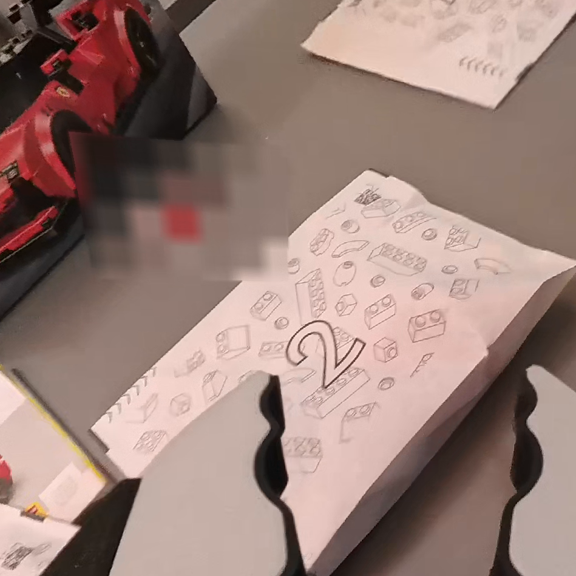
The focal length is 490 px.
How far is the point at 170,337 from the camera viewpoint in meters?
0.301

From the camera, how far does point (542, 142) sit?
27.5 cm

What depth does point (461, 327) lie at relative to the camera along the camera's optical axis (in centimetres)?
18.9

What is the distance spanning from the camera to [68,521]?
9.69 inches

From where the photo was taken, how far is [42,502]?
0.854 feet

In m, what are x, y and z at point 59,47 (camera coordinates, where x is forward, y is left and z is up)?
(0.354, 0.119, 0.127)

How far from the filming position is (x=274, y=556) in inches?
2.76

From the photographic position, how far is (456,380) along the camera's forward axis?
0.580 feet

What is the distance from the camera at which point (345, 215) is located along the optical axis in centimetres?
27.0

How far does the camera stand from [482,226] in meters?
0.233
